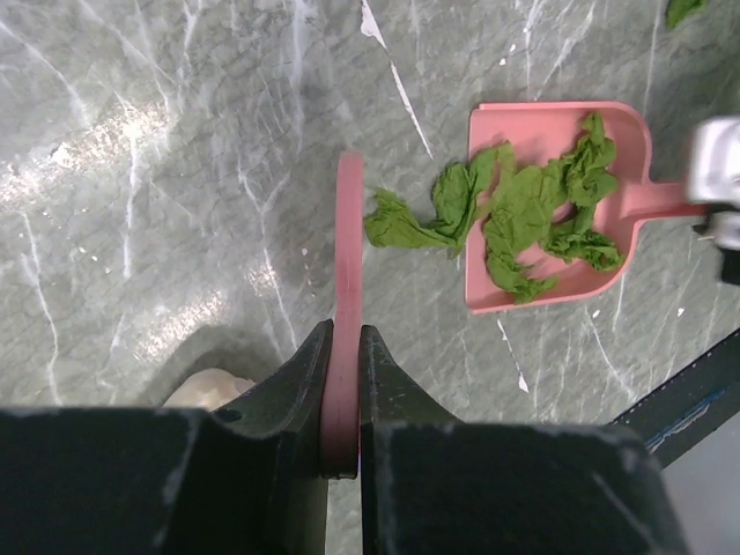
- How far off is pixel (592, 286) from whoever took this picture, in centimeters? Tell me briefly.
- Measured from the camera, pixel (592, 286) is 35 cm away.
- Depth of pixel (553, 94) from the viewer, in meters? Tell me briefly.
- From where the picture was taken, pixel (553, 94) is about 0.31 m away.
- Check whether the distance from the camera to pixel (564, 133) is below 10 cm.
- Nope
